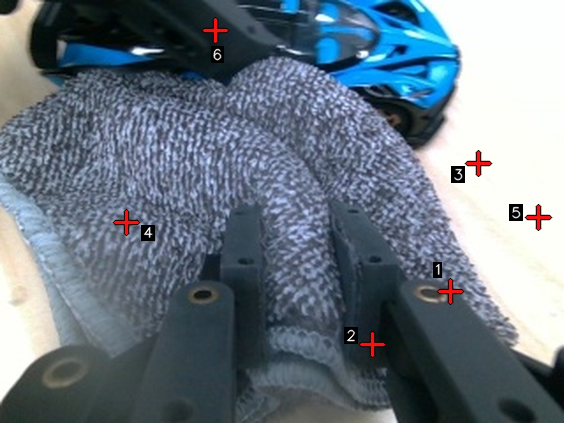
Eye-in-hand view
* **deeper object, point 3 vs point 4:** point 3
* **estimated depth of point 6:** 10.1 centimeters
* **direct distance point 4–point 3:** 12.1 centimeters
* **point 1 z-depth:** 6.7 centimeters
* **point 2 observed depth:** 7.2 centimeters
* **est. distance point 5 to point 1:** 8.5 centimeters
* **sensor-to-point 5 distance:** 13.1 centimeters
